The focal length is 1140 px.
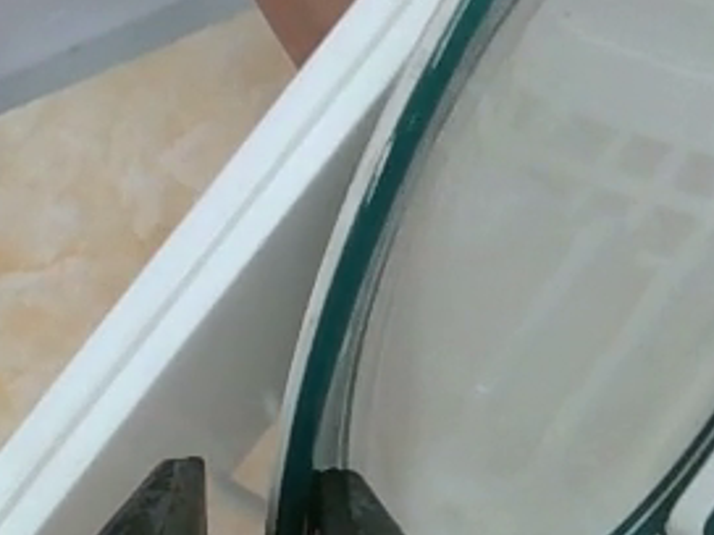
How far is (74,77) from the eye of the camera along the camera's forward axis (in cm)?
44.0

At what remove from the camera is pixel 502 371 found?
18.8 centimetres

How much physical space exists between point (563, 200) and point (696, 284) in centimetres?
5.0

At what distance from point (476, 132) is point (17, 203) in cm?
29.1

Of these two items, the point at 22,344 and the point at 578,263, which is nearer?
the point at 578,263

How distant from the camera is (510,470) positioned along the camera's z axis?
202 millimetres

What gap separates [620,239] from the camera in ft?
0.645

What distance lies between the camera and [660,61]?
0.184 m

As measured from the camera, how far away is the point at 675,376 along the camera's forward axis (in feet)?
0.743

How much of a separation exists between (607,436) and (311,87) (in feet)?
0.283

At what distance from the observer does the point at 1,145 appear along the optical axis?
42.9cm

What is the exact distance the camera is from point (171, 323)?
0.633 feet

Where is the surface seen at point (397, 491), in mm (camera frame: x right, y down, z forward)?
(6, 36, 179)

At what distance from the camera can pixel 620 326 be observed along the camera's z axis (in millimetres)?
207

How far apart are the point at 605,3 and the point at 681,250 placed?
0.058 meters

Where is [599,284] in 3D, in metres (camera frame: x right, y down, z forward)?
(0.041, 0.003, 0.197)

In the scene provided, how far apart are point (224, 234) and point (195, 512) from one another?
8.0 centimetres

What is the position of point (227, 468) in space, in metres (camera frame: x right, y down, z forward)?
(-0.025, 0.039, 0.215)

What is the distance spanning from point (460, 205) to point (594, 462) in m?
0.078
